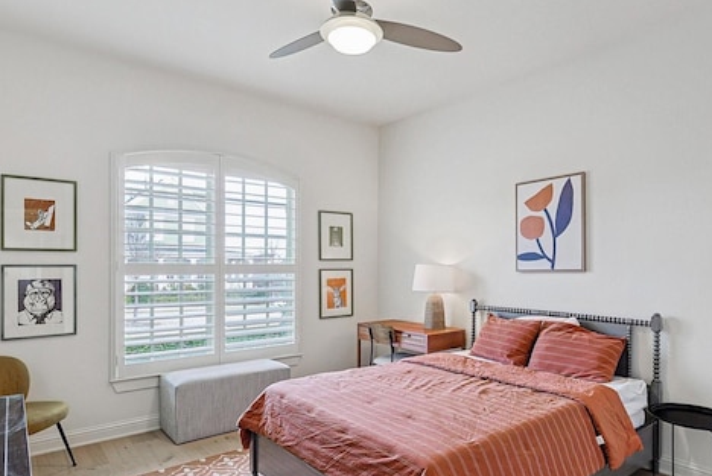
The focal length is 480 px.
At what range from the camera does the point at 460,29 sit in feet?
10.5

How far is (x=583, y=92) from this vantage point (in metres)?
3.49

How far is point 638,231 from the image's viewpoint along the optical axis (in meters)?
3.11

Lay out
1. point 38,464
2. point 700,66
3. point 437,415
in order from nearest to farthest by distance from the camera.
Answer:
point 437,415 → point 700,66 → point 38,464

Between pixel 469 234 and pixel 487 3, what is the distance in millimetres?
2029

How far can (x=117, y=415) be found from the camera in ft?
12.7

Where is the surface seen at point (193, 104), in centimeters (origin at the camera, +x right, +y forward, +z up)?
(-135, 430, 112)

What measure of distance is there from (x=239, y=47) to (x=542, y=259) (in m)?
2.77

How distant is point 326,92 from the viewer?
4445mm

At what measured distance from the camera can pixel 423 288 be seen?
14.1 ft

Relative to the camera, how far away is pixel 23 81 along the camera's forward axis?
363 cm

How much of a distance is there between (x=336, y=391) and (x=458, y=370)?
932mm

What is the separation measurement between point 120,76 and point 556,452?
13.1ft

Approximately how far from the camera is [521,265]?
12.7 feet

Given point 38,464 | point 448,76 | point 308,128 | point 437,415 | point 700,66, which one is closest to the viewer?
point 437,415

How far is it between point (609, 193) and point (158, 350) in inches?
145

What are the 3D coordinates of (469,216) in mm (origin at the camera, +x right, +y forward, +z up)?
(1062, 4386, 194)

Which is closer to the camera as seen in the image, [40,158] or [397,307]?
[40,158]

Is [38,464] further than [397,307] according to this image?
No

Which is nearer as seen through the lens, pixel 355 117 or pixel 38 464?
pixel 38 464

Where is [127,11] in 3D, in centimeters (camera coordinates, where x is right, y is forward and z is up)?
(-140, 322, 139)

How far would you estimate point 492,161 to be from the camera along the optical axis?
4183mm

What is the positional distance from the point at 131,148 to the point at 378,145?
2.55m
